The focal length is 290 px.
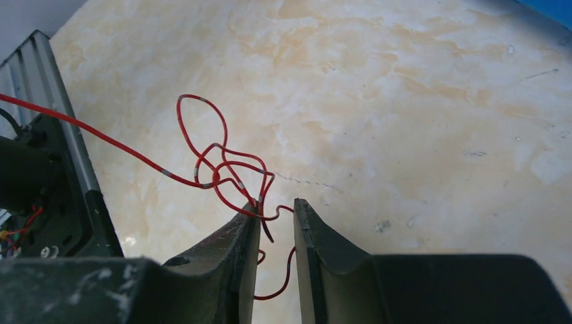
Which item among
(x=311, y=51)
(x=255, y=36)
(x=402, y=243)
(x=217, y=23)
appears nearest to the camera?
(x=402, y=243)

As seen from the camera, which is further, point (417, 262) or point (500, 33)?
point (500, 33)

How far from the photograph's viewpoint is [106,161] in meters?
0.282

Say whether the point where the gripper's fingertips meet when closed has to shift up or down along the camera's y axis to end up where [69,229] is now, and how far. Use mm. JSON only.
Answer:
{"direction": "down", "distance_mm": 37}

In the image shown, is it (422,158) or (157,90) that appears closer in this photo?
(422,158)

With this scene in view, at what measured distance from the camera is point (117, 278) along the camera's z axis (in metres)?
0.031

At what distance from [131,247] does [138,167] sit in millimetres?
71

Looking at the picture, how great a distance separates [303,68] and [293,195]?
0.101m

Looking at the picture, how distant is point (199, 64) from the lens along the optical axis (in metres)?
0.278

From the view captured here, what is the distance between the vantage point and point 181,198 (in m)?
0.230

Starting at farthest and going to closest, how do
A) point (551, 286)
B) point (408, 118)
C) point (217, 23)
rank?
point (217, 23)
point (408, 118)
point (551, 286)

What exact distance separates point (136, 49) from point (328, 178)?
282 mm

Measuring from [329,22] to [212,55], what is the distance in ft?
0.370

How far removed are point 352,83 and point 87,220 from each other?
254 millimetres

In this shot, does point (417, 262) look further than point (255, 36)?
No

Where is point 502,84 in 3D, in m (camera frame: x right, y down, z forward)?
(0.125, -0.046, 0.166)

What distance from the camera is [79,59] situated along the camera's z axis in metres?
0.376

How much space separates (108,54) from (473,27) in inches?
14.96

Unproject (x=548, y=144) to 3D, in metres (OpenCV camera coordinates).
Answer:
(0.135, -0.010, 0.148)

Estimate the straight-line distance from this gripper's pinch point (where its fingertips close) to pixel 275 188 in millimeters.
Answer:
52

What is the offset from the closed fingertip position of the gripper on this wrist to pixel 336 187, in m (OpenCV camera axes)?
(0.035, -0.006, 0.035)

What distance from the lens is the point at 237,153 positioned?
22.2 centimetres

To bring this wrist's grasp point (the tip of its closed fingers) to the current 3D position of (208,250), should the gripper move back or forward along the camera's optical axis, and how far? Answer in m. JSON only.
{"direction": "back", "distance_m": 0.067}

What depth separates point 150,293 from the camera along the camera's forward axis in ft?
0.110

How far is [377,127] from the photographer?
187 mm

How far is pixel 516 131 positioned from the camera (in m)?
0.156

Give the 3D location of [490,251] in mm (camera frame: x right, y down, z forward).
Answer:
(101, 43, 142)
